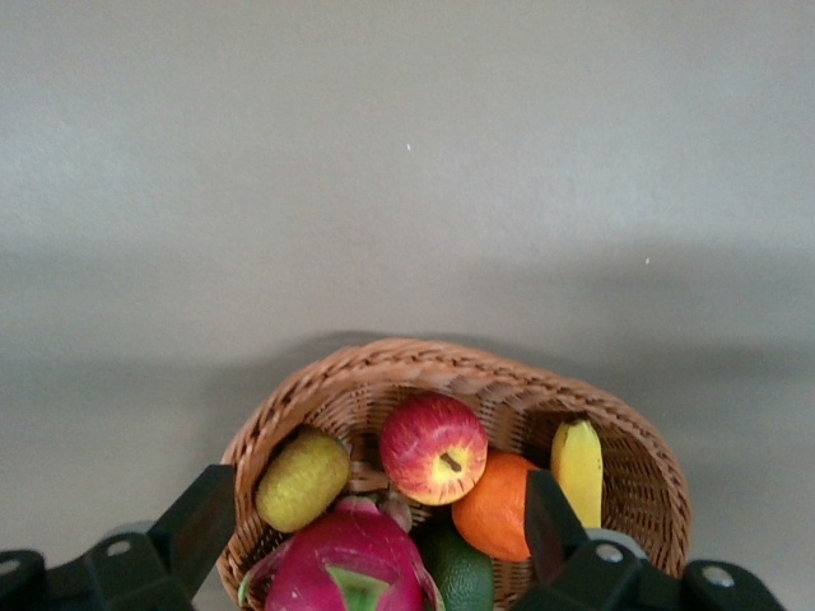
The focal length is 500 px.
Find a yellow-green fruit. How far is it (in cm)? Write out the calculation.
Position in the image: (302, 480)
Edge pixels: (266, 522), (338, 440)
Apparent size = √((338 - 266)² + (522 - 440)²) = 109 px
Physical size ≈ 6.7 cm
Distance = focal length · physical size / apparent size = 500 · 6.7 / 109 = 30.7 cm
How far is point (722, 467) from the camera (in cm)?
43.8
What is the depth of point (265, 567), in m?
0.312
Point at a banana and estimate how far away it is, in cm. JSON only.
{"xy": [578, 469], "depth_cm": 34.4}
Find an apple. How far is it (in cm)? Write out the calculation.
Position in the image: (433, 447)
Edge pixels: (383, 424), (481, 473)
Apparent size = √((481 - 383)² + (473 - 424)²) = 110 px
Physical size ≈ 7.3 cm
Distance = focal length · physical size / apparent size = 500 · 7.3 / 110 = 33.2 cm
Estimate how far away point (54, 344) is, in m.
0.336
